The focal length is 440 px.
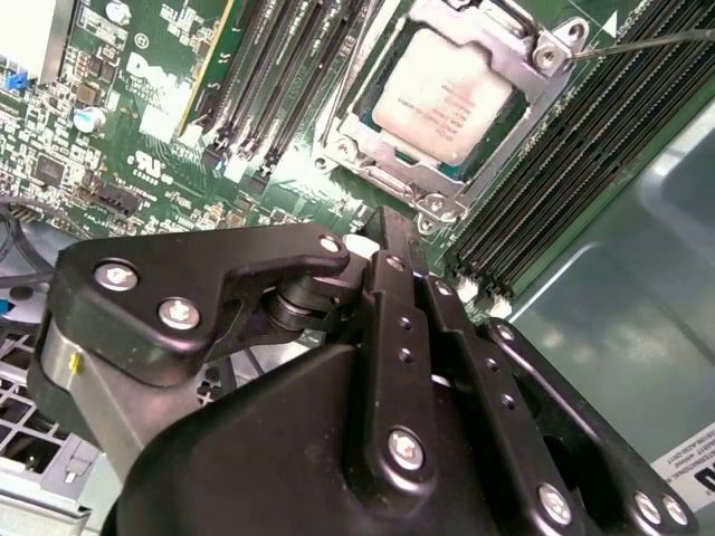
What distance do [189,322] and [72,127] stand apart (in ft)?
0.535

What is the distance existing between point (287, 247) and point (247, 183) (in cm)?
10.2

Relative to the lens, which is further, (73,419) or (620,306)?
(620,306)

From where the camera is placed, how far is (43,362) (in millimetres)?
79

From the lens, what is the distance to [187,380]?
2.95 inches

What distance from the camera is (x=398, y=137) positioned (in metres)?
0.180

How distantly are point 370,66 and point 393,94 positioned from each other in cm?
1.4

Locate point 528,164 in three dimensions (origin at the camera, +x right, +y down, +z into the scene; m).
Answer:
(0.073, -0.042, 0.187)

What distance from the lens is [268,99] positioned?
17.6 centimetres

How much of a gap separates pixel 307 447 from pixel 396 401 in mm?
16

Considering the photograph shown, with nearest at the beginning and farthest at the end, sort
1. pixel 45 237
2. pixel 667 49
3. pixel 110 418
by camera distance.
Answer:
pixel 110 418
pixel 667 49
pixel 45 237

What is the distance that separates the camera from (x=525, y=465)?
0.072 metres

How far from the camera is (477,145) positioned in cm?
18.3

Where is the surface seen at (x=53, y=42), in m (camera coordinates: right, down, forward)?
(-0.114, -0.083, 0.165)

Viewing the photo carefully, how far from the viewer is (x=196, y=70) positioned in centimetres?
17.4

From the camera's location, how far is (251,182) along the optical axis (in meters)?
0.198

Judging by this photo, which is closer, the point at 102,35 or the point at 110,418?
the point at 110,418

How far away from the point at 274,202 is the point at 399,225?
7.0cm

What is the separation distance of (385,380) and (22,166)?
20.6 cm

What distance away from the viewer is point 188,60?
0.173m

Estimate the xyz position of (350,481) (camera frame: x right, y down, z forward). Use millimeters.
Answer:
(-1, 31, 64)

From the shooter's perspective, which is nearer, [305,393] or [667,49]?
[305,393]

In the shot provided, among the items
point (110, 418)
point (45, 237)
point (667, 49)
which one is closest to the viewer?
point (110, 418)
